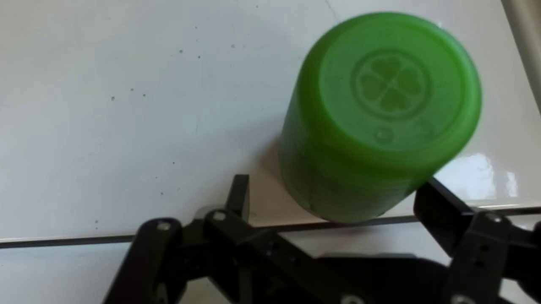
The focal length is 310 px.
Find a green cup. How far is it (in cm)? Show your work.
Position in the image: (383, 111)
Endpoints: (313, 47), (427, 179)
Apparent size = sqrt((427 - 313)^2 + (179 - 47)^2) = 174 px
True size ≈ 5.3 cm
Depth = focal length * true size / apparent size = 310 * 5.3 / 174 = 9.4 cm
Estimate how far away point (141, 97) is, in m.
0.211
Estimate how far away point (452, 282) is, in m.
0.075
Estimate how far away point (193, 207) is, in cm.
18.8
